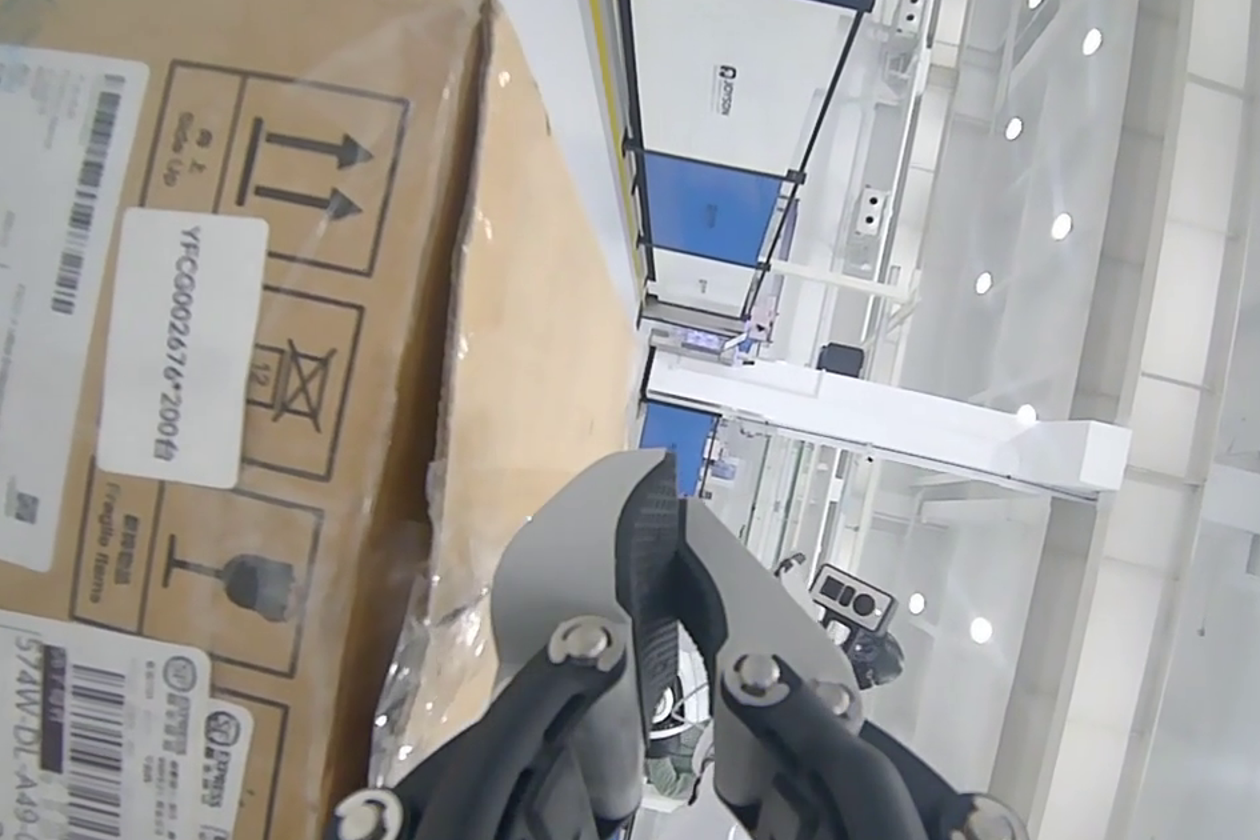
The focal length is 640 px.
The white label at (191,272) appears at a camera distance of 4.3 in.
Physically, the white label at (191,272) is about 1.9 in in length.
